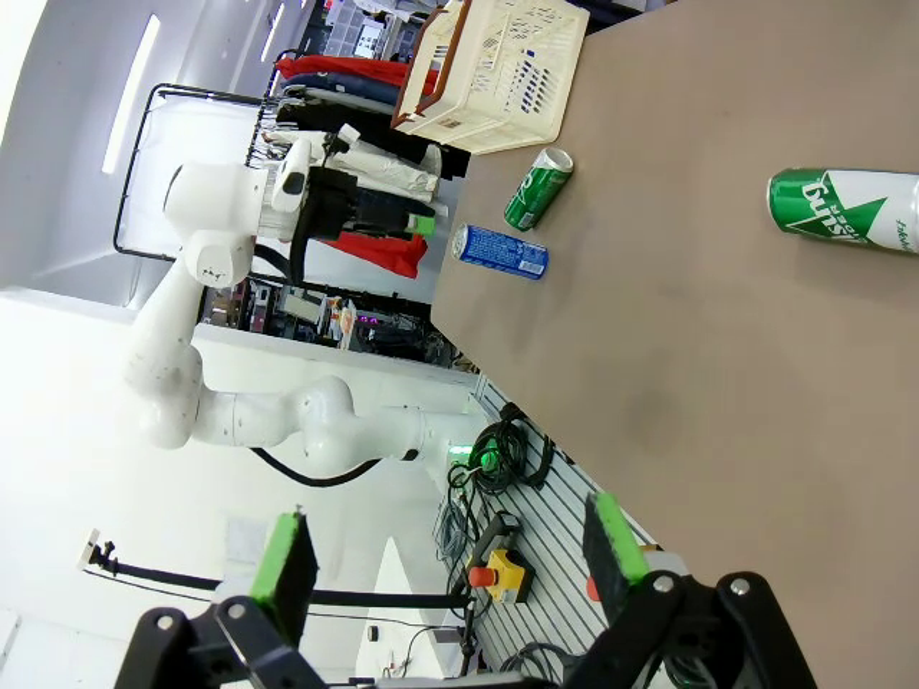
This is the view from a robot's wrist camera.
1. From the green can seen at (x=553, y=165), in which camera directions and by how much does the blue can seen at (x=477, y=244) lie? Left/right, up/down, forward/back please. (in cm)
Left: 10.8 cm, then down: 11.6 cm, then forward: 0.8 cm
2. Based on the image, is the green can seen at (x=553, y=165) more than 7 cm across? (yes/no)
No
